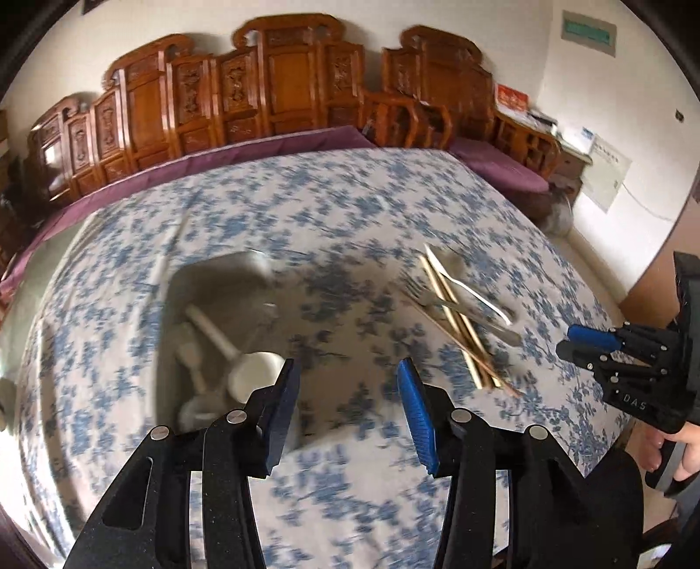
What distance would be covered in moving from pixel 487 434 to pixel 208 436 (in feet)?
0.278

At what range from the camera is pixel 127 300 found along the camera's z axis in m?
0.296

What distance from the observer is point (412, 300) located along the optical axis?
1.049 feet

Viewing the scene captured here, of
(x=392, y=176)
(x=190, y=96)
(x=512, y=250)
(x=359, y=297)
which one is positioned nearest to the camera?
(x=359, y=297)

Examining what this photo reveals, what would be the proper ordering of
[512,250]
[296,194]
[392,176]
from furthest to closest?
[392,176] → [296,194] → [512,250]

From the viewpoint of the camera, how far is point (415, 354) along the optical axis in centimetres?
27.5

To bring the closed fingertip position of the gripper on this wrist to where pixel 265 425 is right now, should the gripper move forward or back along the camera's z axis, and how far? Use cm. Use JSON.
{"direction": "back", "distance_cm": 5.4}

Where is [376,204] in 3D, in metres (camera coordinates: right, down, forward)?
(0.048, -0.166, 0.457)

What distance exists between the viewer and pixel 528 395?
24.2 cm

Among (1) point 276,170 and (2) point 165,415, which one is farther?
(1) point 276,170

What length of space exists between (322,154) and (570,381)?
688 mm

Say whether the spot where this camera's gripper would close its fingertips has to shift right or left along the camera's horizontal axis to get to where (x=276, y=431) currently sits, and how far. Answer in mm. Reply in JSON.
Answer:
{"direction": "left", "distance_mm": 24}

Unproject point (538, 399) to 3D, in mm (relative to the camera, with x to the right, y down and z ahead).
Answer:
(217, 116, 237)

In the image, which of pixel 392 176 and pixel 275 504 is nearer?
pixel 275 504

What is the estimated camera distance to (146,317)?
28.2cm

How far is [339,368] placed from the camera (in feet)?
0.859

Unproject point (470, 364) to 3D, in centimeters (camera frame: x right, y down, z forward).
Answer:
(13.1, 7.2, 26.5)

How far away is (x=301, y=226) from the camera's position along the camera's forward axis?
40.5 centimetres

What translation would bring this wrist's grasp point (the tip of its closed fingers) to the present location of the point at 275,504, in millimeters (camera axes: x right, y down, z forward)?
(-62, 140, 42)

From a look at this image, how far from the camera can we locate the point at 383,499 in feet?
0.595

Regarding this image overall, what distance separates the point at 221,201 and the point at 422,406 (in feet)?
1.668

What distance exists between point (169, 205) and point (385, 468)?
0.601m

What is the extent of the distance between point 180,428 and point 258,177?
50.3cm

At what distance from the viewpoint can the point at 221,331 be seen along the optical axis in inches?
10.93

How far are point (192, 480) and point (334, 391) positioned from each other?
0.551 ft

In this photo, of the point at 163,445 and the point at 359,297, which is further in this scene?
the point at 359,297

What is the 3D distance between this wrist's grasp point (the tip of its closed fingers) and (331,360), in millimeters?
140
